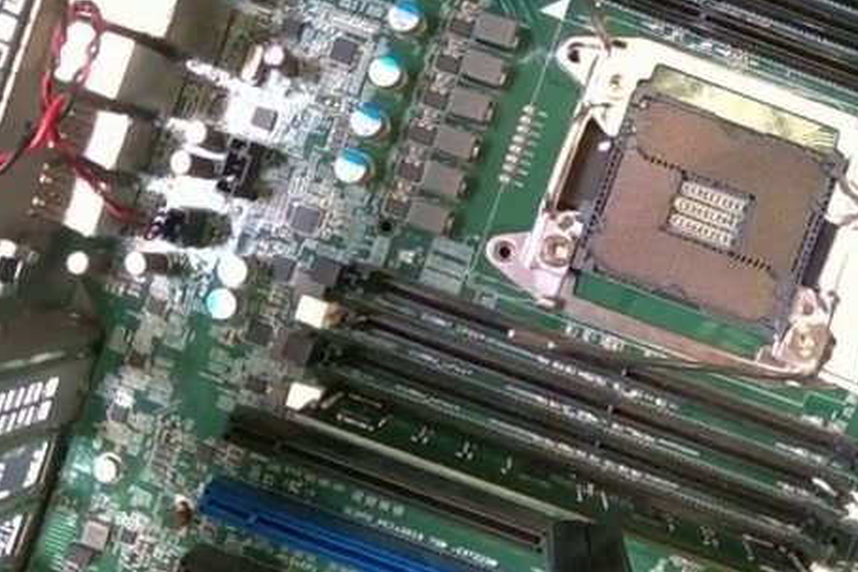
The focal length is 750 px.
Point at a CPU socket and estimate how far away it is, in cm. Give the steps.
Location: (730, 209)
Edges: (661, 347), (758, 76)
Size in the image = sqrt((758 - 661)^2 + (347 - 76)^2) = 288 px
Real size ≈ 7.7 cm
Distance = focal length * real size / size in the image = 750 * 7.7 / 288 = 20.1 cm
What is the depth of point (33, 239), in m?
0.188
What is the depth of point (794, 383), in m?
0.200
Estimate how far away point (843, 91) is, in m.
0.199
